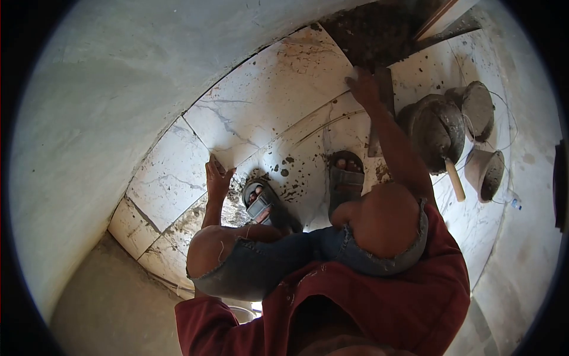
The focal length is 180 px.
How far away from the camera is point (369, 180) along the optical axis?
583mm

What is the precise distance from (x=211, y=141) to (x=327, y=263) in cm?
47.0

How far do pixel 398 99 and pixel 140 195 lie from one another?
106.9 cm

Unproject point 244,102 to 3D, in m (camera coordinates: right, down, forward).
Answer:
(-0.129, -0.237, 0.470)

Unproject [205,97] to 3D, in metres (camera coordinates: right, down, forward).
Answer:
(-0.252, -0.265, 0.459)

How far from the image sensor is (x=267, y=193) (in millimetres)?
558

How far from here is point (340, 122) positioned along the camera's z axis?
1.644 ft

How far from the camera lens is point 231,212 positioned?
63.7cm

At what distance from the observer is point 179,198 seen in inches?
24.07

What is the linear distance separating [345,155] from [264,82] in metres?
0.32

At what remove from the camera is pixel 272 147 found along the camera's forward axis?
1.756 ft

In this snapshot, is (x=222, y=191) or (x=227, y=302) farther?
(x=227, y=302)

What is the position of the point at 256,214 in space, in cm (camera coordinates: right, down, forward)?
(-10.8, 9.4, 58.0)

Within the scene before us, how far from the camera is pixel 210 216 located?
1.525 feet

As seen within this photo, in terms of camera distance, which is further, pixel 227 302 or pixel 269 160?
pixel 227 302

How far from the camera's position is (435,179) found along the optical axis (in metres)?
0.59

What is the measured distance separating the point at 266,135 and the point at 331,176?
232 millimetres

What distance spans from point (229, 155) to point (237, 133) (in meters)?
0.08

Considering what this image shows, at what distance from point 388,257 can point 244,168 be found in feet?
1.61

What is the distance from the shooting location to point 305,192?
1.965 feet

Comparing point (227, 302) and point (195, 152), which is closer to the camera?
point (195, 152)
